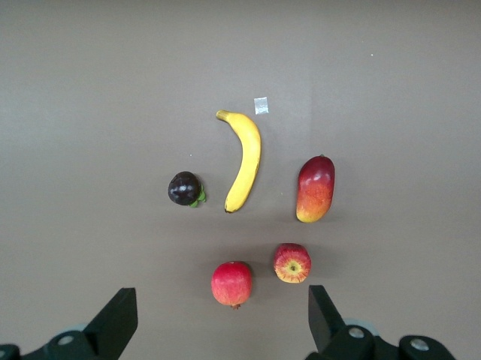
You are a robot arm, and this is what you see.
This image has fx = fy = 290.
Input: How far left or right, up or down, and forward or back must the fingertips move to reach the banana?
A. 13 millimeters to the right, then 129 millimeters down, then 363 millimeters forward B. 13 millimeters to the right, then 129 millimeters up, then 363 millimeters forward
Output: B
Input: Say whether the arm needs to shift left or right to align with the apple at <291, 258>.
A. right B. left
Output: A
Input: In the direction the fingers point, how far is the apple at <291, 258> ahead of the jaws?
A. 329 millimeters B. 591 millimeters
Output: A
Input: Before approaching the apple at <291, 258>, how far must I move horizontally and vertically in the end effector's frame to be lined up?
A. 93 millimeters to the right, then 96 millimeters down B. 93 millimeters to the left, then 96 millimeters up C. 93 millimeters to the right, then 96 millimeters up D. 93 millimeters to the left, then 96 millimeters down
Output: A
